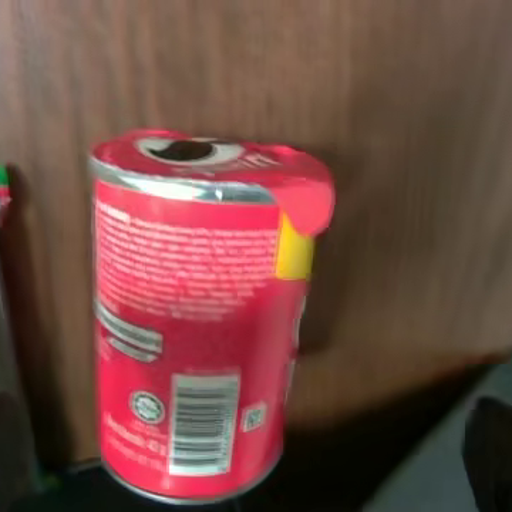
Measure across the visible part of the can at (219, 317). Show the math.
True span ≈ 6.0 cm
Edge pixels: (96, 317), (300, 317)
Span in the image = 300 - 96 = 204 px
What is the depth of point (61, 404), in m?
0.20
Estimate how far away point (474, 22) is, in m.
0.18
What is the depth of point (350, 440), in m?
0.25
